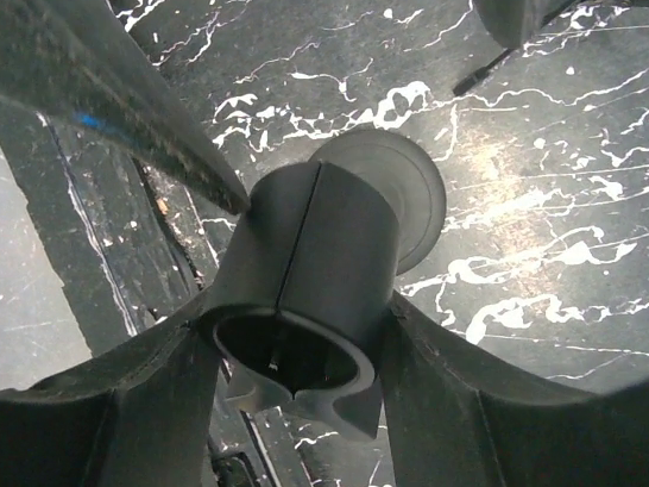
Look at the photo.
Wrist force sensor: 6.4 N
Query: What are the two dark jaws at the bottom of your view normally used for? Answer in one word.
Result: Gripping
Query: How much distance separates the camera from the spot at pixel [174, 331]?
Result: 10.2 cm
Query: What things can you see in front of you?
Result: I can see a hollow black cylinder with a seam, a round black disc, a dark pole and a thin black cable-like piece.
Query: what depth is the point at [315, 242] at
Result: 10.2 cm
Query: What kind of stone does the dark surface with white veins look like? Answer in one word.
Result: Marble
Query: Which of the spot at pixel [128, 306] and the spot at pixel [411, 263] is the camera farther from?
Result: the spot at pixel [128, 306]
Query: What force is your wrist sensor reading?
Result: My wrist force sensor is reading 6.4 N.
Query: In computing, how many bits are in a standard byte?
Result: Eight bits
Query: what is distance of the spot at pixel [474, 139] to the camera
Result: 32.7 cm
